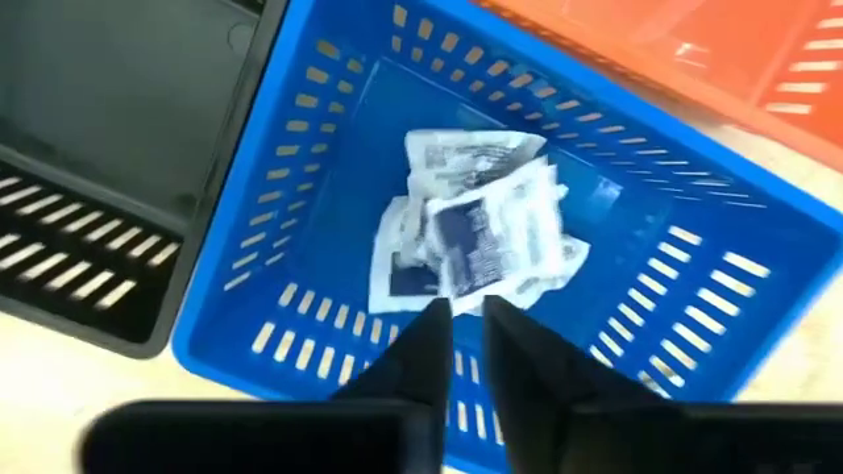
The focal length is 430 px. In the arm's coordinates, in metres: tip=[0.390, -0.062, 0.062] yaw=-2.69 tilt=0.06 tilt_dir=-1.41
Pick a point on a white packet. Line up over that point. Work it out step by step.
White packet: pixel (402, 287)
Spot straight below the gripper: (453, 259)
Offset right in the picture ≈ -0.019 m
Offset up in the picture ≈ -0.015 m
Picture right, in the arm's axes = (cos(yaw), sin(yaw)) = (cos(-2.69), sin(-2.69)) = (-0.900, -0.436)
Picture up, in the arm's axes = (-sin(yaw), cos(yaw)) = (0.436, -0.900)
Move = offset right × picture right + offset up × picture up = -0.019 × (-0.900, -0.436) + (-0.015) × (0.436, -0.900) = (0.011, 0.022) m
Goal = tip + move = (0.390, -0.062) + (0.011, 0.022) = (0.401, -0.040) m
Distance to move = √(0.011² + 0.022²) = 0.025 m
Lined up before moving (within 0.02 m)? 0.025 ≥ 0.02, so no
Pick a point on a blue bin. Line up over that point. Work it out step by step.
Blue bin: pixel (715, 257)
Spot straight below the gripper: (453, 259)
Offset right in the picture ≈ 0.086 m
Offset up in the picture ≈ 0.003 m
Picture right, in the arm's axes = (cos(yaw), sin(yaw)) = (cos(-2.69), sin(-2.69)) = (-0.900, -0.436)
Picture up, in the arm's axes = (-sin(yaw), cos(yaw)) = (0.436, -0.900)
Move = offset right × picture right + offset up × picture up = 0.086 × (-0.900, -0.436) + 0.003 × (0.436, -0.900) = (-0.076, -0.040) m
Goal = tip + move = (0.390, -0.062) + (-0.076, -0.040) = (0.314, -0.102) m
Distance to move = √((-0.076)² + (-0.040)²) = 0.086 m
Lined up before moving (within 0.02 m)? 0.086 ≥ 0.02, so no
